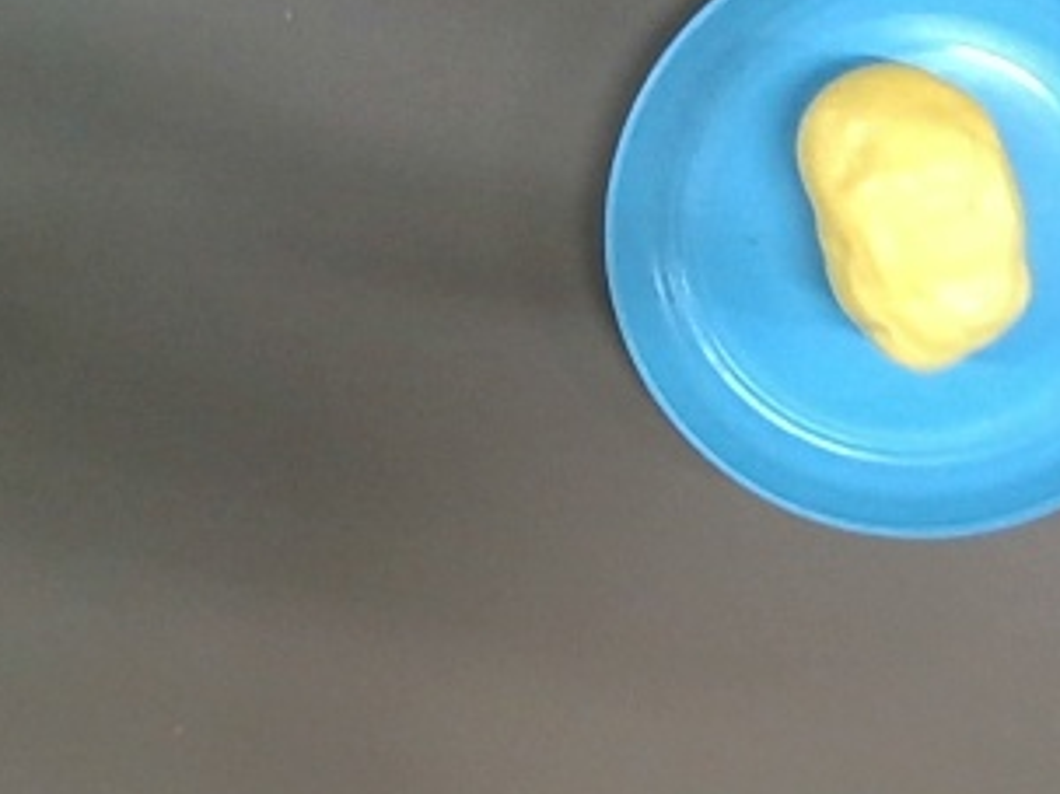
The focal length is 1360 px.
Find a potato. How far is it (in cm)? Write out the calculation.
Pixel: (914, 211)
Endpoints: (867, 64), (964, 356)
Apparent size = sqrt((964 - 867)^2 + (356 - 64)^2) = 308 px
Actual size ≈ 9.1 cm
Distance from the camera = focal length * actual size / apparent size = 1360 * 9.1 / 308 = 40.2 cm
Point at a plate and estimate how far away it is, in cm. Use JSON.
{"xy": [722, 236], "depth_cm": 43.8}
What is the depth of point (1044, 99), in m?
0.413
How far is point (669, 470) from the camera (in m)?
0.480
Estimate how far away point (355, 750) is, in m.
0.539
